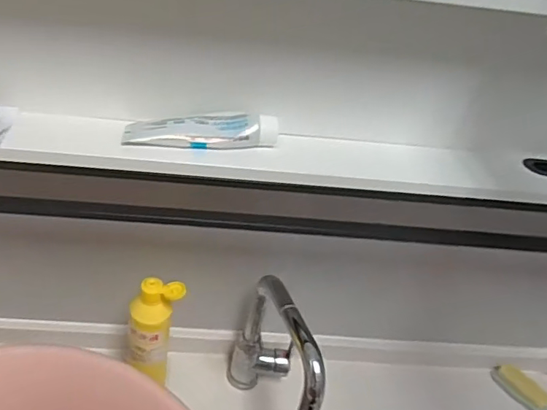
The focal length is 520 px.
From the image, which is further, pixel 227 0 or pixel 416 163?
pixel 227 0

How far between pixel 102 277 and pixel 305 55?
19.40 inches

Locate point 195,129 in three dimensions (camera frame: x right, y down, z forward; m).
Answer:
(-0.085, -0.080, 0.545)

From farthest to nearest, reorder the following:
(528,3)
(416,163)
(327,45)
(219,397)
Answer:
(219,397)
(327,45)
(416,163)
(528,3)

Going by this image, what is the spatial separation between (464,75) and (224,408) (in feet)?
1.846

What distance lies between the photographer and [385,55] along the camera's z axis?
659mm

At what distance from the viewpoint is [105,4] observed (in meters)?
0.671

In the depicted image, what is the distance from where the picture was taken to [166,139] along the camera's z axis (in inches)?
21.03

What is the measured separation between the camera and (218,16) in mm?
711

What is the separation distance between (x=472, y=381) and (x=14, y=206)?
726 millimetres

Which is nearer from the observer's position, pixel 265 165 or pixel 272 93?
pixel 265 165

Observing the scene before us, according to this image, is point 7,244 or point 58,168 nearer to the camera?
point 58,168

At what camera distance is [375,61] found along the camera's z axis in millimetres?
670

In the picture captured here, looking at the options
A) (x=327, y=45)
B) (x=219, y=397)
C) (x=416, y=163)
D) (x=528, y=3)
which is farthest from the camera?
(x=219, y=397)

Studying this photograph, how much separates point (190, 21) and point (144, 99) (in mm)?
129

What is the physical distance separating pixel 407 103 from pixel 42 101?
47.1 centimetres

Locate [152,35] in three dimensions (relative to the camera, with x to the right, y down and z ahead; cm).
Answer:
(-17.1, -23.8, 70.9)

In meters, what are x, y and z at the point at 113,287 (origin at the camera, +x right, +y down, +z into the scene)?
(-0.279, 0.143, 0.869)

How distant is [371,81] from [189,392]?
1.737ft

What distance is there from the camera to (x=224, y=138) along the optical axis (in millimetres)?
546

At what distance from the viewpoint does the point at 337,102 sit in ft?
2.380

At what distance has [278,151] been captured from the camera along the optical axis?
57.5 cm

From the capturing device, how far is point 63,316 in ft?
2.767
